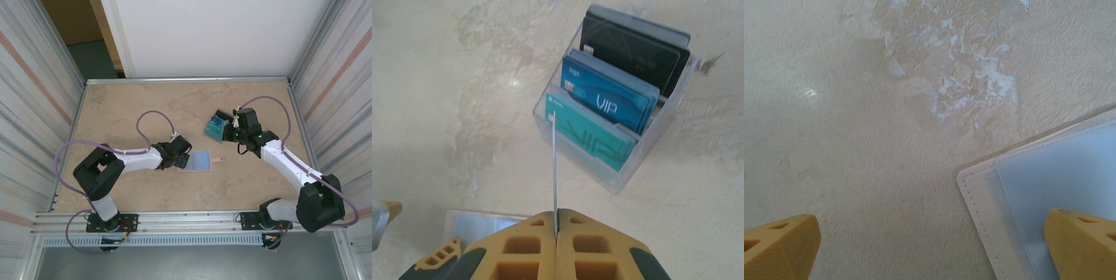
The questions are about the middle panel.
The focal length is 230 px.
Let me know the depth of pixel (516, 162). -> 0.273 meters or so.
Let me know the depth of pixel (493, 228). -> 0.258 meters or so.
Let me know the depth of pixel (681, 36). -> 0.153 meters or so.
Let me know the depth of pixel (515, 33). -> 0.321 meters or so.
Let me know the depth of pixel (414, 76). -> 0.392 meters or so.
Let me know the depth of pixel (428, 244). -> 0.297 meters or so.
